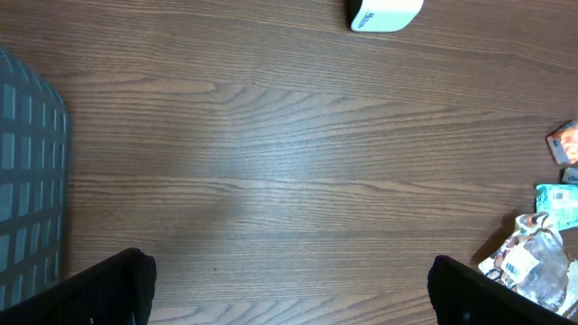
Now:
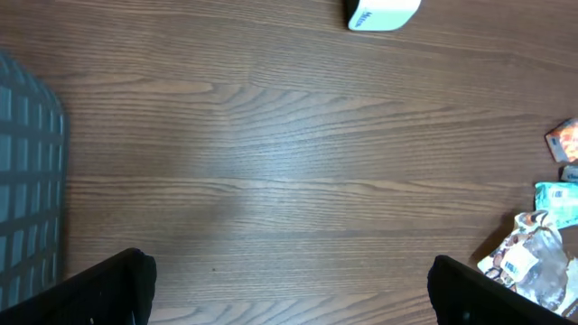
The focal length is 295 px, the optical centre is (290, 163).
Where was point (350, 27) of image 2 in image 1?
[353, 28]
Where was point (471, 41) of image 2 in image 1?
[473, 43]
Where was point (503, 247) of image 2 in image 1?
[504, 249]
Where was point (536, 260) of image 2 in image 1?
[537, 261]
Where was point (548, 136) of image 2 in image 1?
[549, 138]
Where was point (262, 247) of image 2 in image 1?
[263, 247]
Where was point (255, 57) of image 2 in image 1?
[257, 57]
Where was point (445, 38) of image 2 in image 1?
[447, 39]
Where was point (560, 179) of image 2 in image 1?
[561, 181]
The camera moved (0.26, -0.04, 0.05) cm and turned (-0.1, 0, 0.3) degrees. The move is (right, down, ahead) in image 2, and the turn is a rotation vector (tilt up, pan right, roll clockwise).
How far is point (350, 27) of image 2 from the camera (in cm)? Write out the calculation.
Match in image 1: (353, 28)
Lens distortion: small
With the camera's turn undone = (353, 28) rotated by (0.1, 0, -0.3) degrees = (352, 27)
Shift in x = 352 - 350 = 2 px, too small to triangulate
Estimated depth ≈ 41.5 cm
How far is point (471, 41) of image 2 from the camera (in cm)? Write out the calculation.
Match in image 1: (473, 43)
Lens distortion: small
With the camera's turn undone = (473, 43) rotated by (0.1, 0, -0.3) degrees = (472, 41)
Shift in x = 472 - 471 = 1 px, too small to triangulate
Estimated depth ≈ 47.5 cm
